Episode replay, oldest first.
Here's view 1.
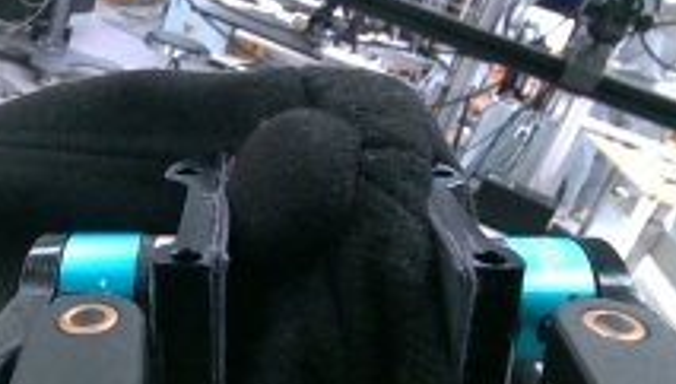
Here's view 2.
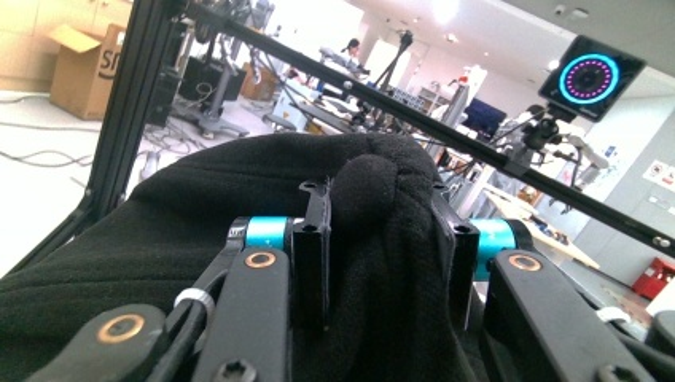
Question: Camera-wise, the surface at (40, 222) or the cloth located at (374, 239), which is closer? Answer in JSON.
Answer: {"value": "cloth located at (374, 239)"}

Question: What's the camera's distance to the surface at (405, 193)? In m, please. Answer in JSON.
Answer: {"value_m": 0.104}

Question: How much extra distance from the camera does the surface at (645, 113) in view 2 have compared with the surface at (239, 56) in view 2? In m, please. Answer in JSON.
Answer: {"value_m": 1.685}

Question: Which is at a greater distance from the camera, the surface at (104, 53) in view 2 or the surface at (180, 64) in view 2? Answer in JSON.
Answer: {"value": "surface at (180, 64) in view 2"}

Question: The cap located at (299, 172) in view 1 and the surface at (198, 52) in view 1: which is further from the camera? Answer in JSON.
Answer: {"value": "surface at (198, 52) in view 1"}

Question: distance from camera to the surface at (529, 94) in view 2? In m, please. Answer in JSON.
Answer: {"value_m": 5.382}

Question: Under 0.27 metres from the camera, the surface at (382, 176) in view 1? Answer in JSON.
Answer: {"value": true}

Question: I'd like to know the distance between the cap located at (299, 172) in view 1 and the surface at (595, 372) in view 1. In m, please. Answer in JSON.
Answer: {"value_m": 0.049}

